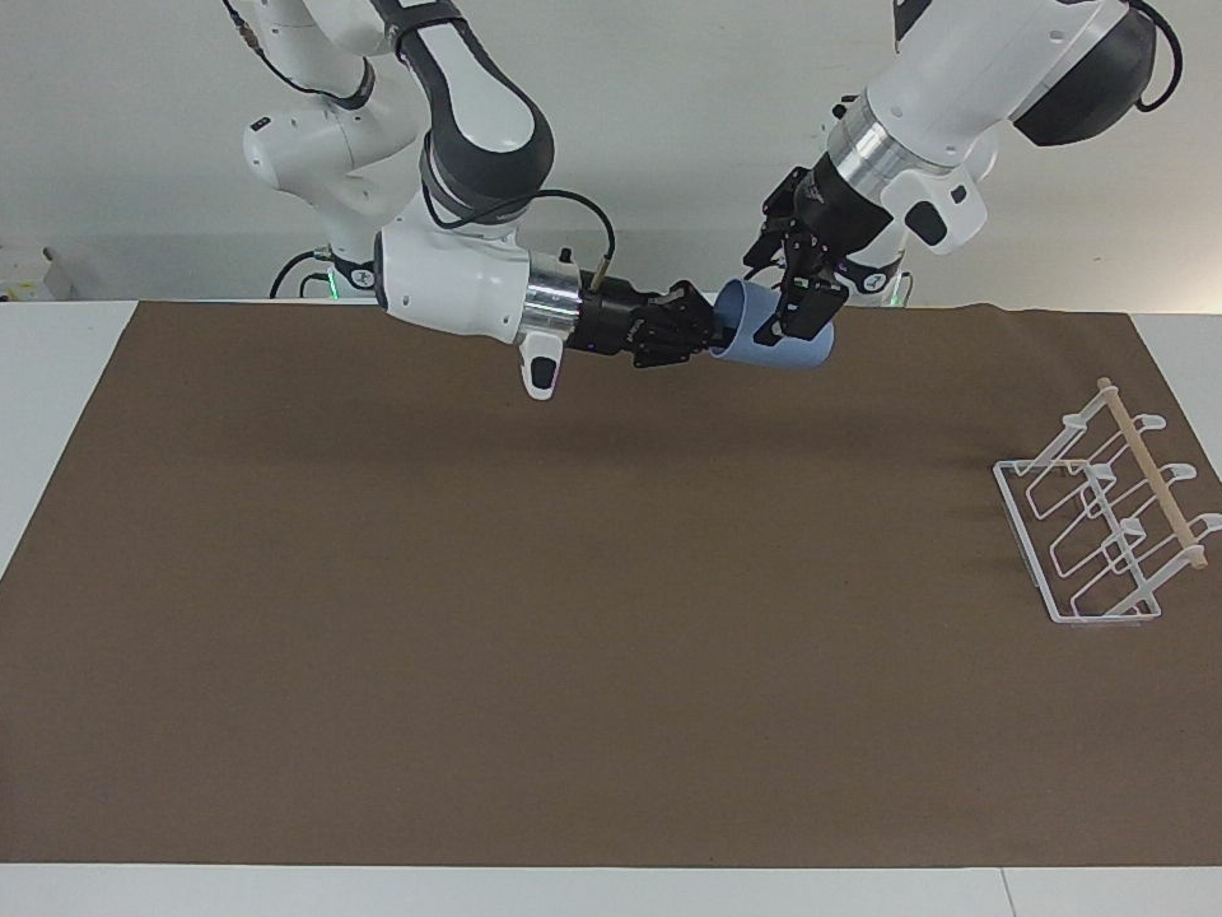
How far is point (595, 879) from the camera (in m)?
0.774
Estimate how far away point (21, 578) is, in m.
0.948
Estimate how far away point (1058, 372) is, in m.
1.175
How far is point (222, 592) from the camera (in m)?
0.946
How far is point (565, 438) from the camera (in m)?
1.094
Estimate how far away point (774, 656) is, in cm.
91.6
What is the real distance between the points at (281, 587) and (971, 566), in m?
0.853
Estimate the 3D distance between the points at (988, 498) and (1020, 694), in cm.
26.8
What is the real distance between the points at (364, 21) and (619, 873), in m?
0.827
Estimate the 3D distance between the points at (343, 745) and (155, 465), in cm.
48.6
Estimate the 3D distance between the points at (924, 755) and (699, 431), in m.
0.491
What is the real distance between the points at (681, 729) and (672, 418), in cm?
43.6
